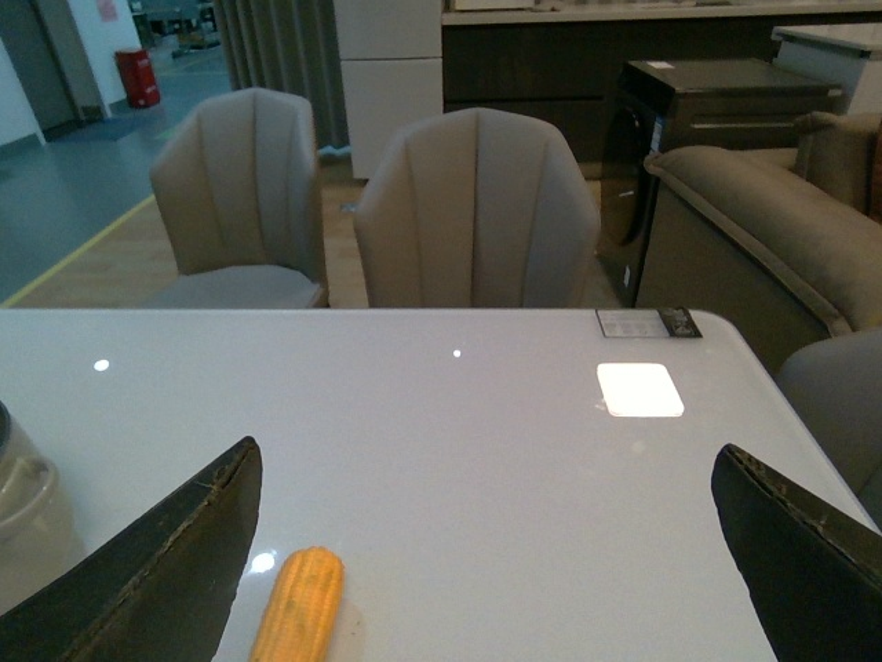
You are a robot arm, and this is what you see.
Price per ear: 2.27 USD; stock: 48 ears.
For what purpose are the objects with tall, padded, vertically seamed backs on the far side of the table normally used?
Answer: They are normally used for sitting on.
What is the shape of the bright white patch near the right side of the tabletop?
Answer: The bright white patch is roughly a square with rounded corners.
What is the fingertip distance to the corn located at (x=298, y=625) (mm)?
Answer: around 335 mm
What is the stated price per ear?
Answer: The stated price per ear is 2.27 USD.
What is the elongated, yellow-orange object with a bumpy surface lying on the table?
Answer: An ear of corn.
